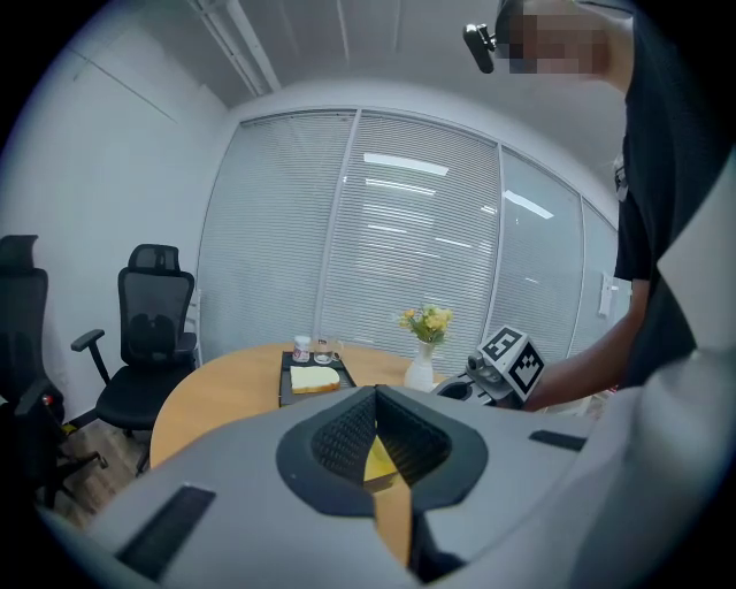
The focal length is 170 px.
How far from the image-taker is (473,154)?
3.093 ft

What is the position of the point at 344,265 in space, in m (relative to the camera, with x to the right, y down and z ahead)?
(-0.154, -0.186, 1.036)

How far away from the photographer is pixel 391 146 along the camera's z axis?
3.161 feet

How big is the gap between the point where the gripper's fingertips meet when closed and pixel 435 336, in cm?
50.9

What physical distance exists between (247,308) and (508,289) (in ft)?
5.99

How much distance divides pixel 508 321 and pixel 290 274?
1515 mm

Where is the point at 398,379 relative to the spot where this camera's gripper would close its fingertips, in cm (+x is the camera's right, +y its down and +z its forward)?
(11.0, 29.0, 56.1)

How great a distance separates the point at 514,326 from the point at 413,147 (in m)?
1.44

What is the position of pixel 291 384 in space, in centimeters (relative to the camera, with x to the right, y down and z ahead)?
(-20.7, 23.6, 40.8)

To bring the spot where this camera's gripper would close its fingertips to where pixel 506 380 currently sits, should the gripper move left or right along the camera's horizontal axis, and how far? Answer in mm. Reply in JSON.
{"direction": "right", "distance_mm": 161}

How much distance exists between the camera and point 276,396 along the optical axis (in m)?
0.43

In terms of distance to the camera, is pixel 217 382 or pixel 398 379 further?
pixel 398 379

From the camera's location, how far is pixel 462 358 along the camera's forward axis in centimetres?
105.2

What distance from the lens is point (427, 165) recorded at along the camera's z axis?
0.97m

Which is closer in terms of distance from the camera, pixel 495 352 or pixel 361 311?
pixel 495 352

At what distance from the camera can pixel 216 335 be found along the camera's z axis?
1127mm

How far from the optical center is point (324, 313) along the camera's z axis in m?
1.06

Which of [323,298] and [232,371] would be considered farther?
[323,298]

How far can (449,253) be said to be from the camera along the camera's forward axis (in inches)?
39.67

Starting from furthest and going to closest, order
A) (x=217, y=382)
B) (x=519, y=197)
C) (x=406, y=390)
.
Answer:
(x=519, y=197) > (x=217, y=382) > (x=406, y=390)

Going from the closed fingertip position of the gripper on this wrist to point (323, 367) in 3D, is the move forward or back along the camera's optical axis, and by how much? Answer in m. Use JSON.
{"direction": "forward", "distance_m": 0.403}

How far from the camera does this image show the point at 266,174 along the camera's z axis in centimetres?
101.0

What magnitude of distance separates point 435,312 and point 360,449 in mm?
562

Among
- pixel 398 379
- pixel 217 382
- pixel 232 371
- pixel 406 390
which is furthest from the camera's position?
pixel 398 379

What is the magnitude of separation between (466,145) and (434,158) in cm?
32.1

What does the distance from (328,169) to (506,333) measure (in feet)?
4.21

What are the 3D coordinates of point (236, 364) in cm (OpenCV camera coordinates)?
(-49.5, 25.4, 52.7)
